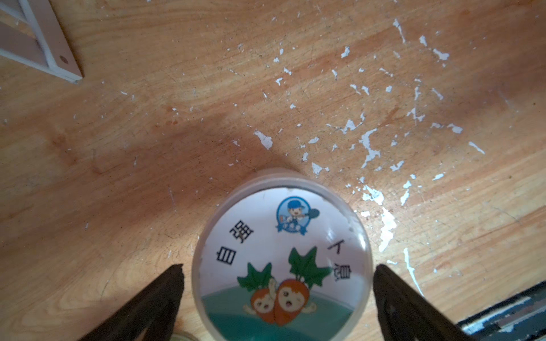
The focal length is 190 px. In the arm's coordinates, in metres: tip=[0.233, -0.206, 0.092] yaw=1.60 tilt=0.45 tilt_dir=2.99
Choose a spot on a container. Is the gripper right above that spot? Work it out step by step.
Container: at (283, 270)
Where the gripper would land: (276, 273)
Gap right in the picture ≈ 0.002 m
Gap up in the picture ≈ 0.007 m
Picture right, in the arm's axes = (cos(yaw), sin(yaw)) = (cos(1.60), sin(1.60)) = (-0.029, 1.000)
Picture up, in the arm's axes = (-sin(yaw), cos(yaw)) = (-1.000, -0.029)
Move = gap right × picture right + gap up × picture up = 0.002 × (-0.029, 1.000) + 0.007 × (-1.000, -0.029) = (-0.007, 0.002) m
Target = tip + move = (0.233, -0.206) + (-0.007, 0.002) = (0.226, -0.204) m
Length of the move = √((-0.007)² + 0.002²) = 0.007 m
Lined up (within 0.02 m)? 0.007 < 0.02, so yes
